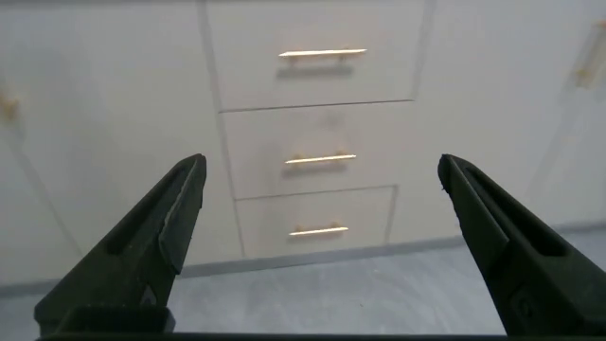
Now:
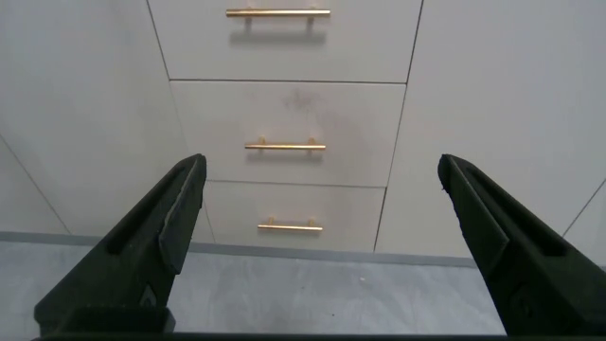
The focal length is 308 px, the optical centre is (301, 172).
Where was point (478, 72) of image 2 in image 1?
[461, 88]
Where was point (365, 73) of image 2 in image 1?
[382, 95]
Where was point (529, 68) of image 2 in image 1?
[494, 83]
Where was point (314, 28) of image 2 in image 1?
[344, 63]
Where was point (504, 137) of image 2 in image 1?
[481, 135]
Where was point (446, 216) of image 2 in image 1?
[442, 203]
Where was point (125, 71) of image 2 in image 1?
[178, 107]
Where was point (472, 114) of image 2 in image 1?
[458, 119]
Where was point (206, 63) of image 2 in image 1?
[255, 95]
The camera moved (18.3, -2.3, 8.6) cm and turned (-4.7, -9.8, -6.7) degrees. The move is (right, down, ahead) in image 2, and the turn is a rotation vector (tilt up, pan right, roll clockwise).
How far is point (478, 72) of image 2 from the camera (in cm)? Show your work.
In image 1: (461, 88)
Lens distortion: small
Without the rotation = (461, 88) rotated by (4.7, 9.8, 6.7) degrees = (553, 74)
Parallax in x = 553 − 478 = 75 px
Pixels from centre = 553 − 301 = 252 px
Depth = (focal length × move right − pixels from centre × move ahead) / parallax = (308 × 18.3 − 252 × 8.6) / 75 = (5636.4 − 2167.2) / 75 = 3469.2 / 75 = 46.3 cm
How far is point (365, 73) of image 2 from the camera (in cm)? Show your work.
In image 1: (382, 95)
Lens distortion: small
Without the rotation = (382, 95) rotated by (4.7, 9.8, 6.7) degrees = (455, 76)
Parallax in x = 455 − 365 = 90 px
Pixels from centre = 455 − 301 = 154 px
Depth = (focal length × move right − pixels from centre × move ahead) / parallax = (308 × 18.3 − 154 × 8.6) / 90 = (5636.4 − 1324.4) / 90 = 4312 / 90 = 47.9 cm
